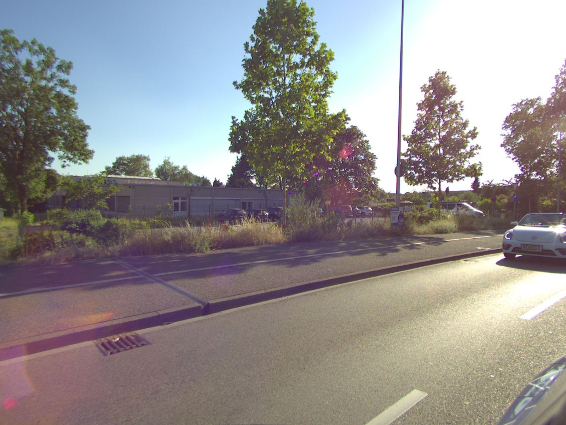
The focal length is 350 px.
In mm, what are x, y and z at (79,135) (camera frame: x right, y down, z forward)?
(-17234, -6286, 28460)

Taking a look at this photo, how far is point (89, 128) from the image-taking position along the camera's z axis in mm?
29822

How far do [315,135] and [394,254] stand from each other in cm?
453

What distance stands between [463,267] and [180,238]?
7.30 metres

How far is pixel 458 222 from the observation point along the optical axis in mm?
21644

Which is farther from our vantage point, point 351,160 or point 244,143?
point 351,160

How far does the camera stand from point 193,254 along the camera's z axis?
8.56m

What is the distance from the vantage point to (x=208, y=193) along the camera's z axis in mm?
45270

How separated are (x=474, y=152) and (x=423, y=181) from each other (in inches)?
117

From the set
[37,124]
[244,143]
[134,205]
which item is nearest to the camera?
[244,143]

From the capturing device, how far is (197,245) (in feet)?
30.2

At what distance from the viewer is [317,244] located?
11.5 meters

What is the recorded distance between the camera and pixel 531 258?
36.7ft

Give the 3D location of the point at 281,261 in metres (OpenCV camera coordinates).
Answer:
(-0.05, 1.10, 8.20)

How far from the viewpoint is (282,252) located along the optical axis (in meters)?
9.50

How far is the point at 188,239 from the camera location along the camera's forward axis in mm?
9549

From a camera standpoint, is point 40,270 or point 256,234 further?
point 256,234

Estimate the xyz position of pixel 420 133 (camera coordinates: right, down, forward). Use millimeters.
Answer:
(8035, -4459, 21165)

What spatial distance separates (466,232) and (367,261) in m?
11.4

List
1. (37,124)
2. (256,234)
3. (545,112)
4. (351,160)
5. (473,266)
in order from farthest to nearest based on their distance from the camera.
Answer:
(351,160) → (545,112) → (37,124) → (256,234) → (473,266)

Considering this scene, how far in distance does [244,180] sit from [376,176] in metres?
25.4

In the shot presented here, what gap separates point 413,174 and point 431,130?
256 centimetres

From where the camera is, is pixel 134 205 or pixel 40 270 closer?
pixel 40 270
